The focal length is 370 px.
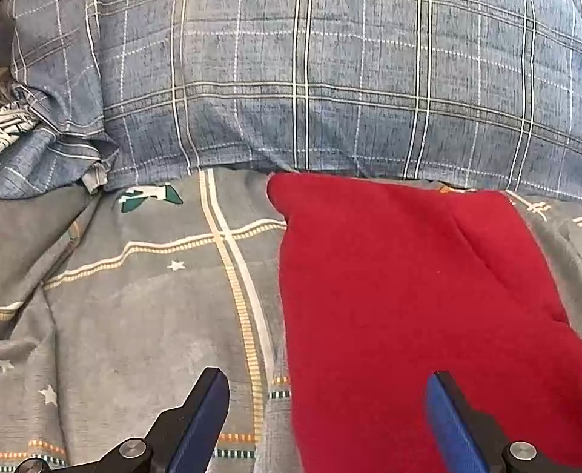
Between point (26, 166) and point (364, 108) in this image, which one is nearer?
point (26, 166)

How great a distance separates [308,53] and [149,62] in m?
0.194

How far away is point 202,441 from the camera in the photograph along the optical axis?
83 millimetres

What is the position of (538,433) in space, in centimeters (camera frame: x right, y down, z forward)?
(11.1, 8.5, 12.4)

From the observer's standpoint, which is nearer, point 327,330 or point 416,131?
point 327,330

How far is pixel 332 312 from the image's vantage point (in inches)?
7.23

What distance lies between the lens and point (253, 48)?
1.340 ft

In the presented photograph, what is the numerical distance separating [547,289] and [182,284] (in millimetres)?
260

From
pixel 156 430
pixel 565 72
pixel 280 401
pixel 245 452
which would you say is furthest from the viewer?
pixel 565 72

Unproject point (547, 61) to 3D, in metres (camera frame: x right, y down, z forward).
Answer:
(0.347, -0.264, 0.394)

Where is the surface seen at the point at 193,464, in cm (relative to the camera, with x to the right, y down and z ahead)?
(-2.4, 5.2, 7.4)

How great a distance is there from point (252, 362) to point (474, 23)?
0.475m

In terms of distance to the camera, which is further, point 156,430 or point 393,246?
point 393,246

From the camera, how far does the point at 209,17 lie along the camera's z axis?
1.298ft

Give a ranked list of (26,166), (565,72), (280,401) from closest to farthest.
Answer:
1. (280,401)
2. (26,166)
3. (565,72)

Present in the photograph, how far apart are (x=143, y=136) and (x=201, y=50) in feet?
0.420

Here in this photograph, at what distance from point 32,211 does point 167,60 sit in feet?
0.764

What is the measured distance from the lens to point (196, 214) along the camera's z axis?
379 millimetres

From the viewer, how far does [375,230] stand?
0.217m

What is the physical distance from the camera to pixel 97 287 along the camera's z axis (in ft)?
0.968

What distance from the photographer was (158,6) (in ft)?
1.275

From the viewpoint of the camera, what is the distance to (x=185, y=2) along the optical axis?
0.388 meters

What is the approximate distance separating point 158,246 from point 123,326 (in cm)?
9.6
